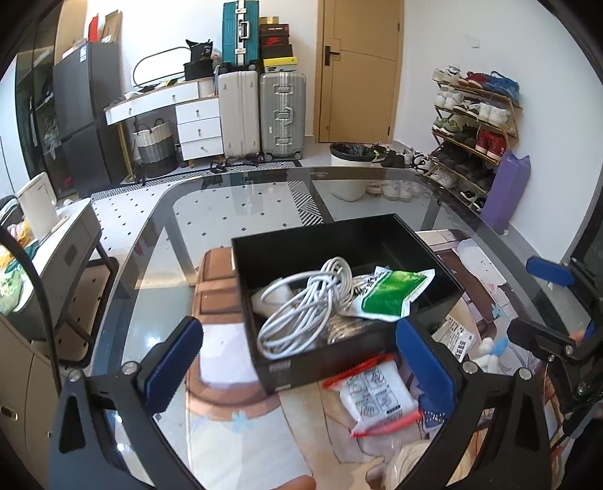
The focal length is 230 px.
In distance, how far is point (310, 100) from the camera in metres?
1.924

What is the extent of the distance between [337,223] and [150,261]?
0.262 m

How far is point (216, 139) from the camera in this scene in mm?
1589

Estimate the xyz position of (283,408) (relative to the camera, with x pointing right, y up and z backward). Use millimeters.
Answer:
(-14, -127, -155)

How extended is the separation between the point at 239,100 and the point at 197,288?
65.69 inches

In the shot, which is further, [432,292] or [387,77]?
[387,77]

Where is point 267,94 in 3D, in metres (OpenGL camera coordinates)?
(-0.246, 1.157, -1.415)

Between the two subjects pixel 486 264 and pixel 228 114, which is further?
pixel 228 114

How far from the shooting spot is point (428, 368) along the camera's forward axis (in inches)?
2.93

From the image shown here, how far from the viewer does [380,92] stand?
1939mm

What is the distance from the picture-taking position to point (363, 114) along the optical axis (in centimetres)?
210.1

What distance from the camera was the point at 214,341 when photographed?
0.198 m

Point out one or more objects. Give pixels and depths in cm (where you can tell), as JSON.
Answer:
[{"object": "green-and-white plastic pouch", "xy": [392, 291], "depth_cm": 18.2}, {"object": "glass table", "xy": [188, 226]}, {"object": "coiled white cable", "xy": [301, 305]}]

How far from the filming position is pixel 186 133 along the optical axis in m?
1.486

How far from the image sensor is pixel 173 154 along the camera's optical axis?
167.0cm

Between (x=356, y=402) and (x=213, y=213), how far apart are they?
358 millimetres

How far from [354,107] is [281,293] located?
96.68 inches

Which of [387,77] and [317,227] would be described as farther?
[387,77]
